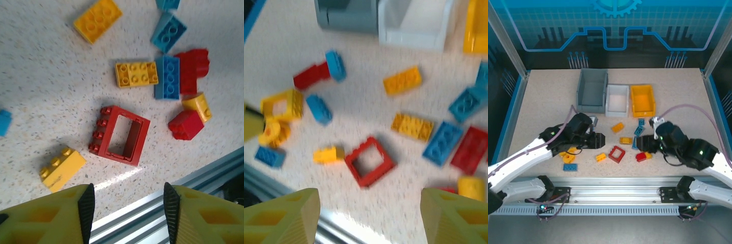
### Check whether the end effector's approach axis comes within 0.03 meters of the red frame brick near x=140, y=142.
nope

